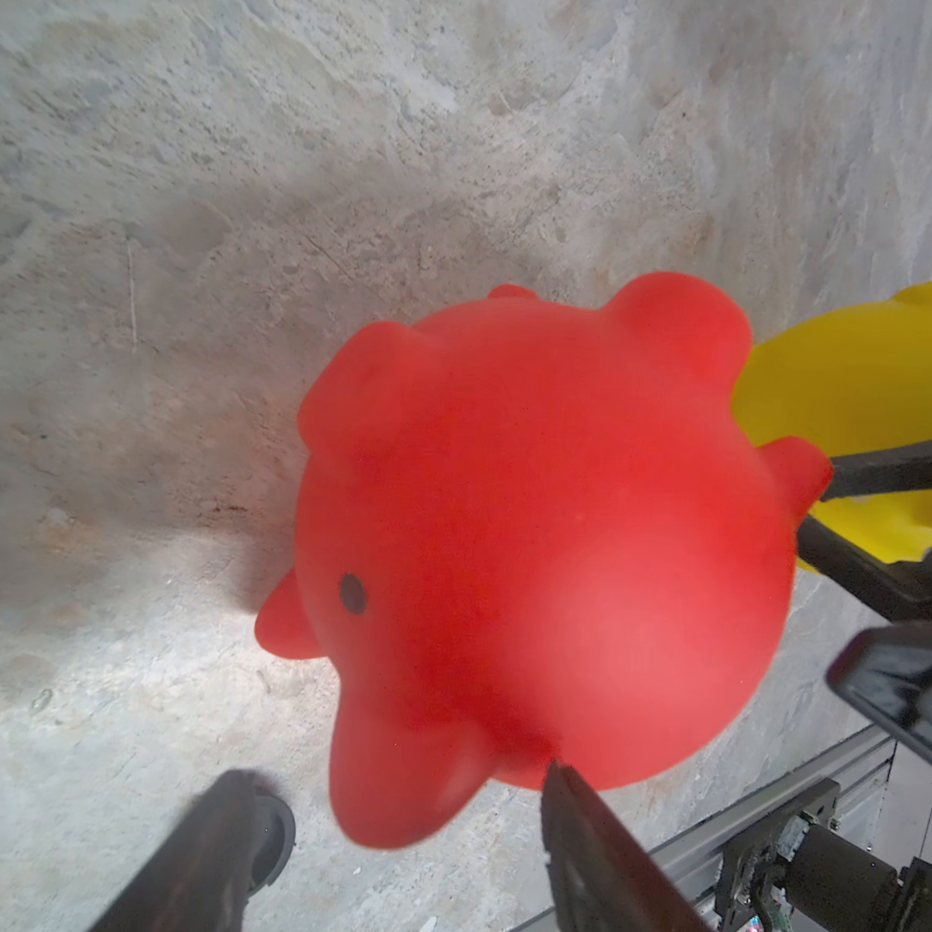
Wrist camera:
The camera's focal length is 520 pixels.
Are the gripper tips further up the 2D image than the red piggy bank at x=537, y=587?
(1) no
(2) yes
(1)
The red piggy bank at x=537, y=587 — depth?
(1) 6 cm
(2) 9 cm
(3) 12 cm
(2)
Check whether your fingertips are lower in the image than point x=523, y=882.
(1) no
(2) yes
(1)
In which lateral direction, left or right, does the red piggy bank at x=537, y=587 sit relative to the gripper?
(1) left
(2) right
(2)
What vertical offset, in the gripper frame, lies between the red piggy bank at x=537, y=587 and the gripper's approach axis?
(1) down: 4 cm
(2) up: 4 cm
(2)
